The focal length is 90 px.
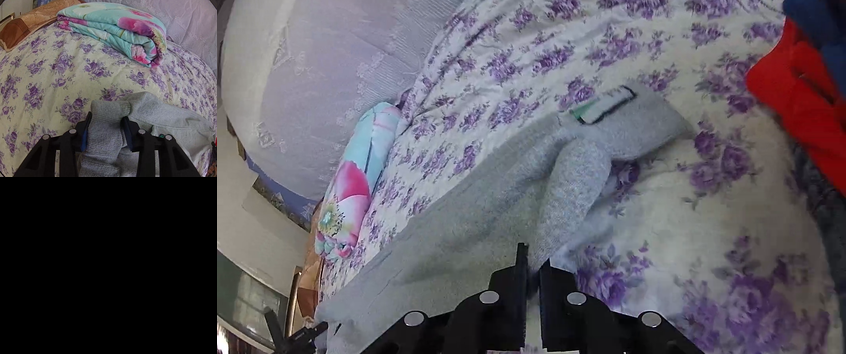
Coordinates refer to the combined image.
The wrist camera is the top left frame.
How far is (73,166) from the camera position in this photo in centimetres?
3.9

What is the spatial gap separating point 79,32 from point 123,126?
1.036 ft

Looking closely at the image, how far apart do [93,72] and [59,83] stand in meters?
0.073

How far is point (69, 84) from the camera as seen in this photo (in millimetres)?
156

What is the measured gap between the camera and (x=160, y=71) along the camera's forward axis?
27.0cm

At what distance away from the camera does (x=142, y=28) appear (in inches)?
7.56

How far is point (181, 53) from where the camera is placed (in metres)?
0.385

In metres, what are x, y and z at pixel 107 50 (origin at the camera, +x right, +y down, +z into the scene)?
(-0.002, -0.106, 0.244)

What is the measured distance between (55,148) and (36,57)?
221 millimetres

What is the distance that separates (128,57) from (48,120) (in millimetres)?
245

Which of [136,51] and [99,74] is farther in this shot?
[136,51]

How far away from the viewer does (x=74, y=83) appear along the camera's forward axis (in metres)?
0.160

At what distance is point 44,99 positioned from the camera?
0.128 metres

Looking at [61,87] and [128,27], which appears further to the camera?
[128,27]

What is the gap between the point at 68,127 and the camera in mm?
119

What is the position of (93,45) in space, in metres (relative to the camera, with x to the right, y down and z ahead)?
(-0.042, -0.122, 0.240)
